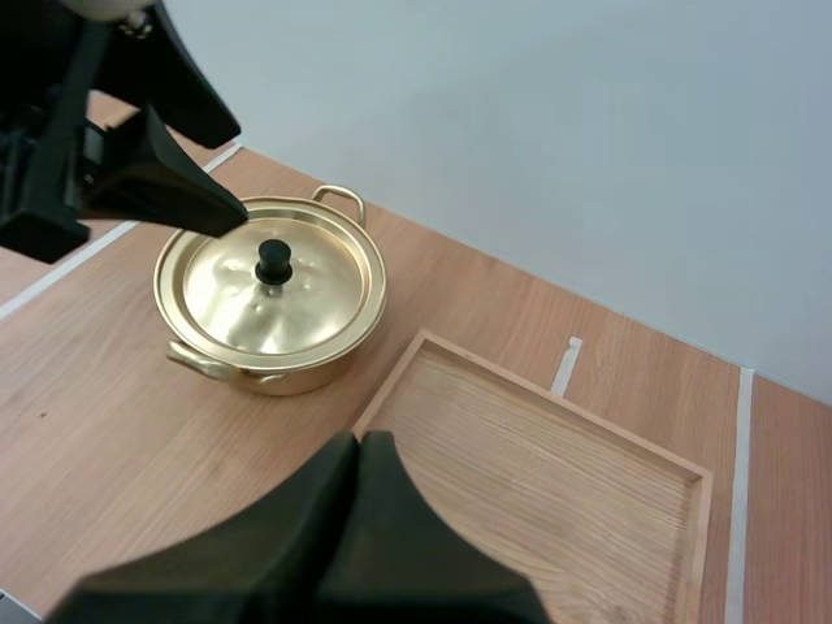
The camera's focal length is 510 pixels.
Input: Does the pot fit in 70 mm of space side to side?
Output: no
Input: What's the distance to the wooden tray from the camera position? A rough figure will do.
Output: approx. 376 mm
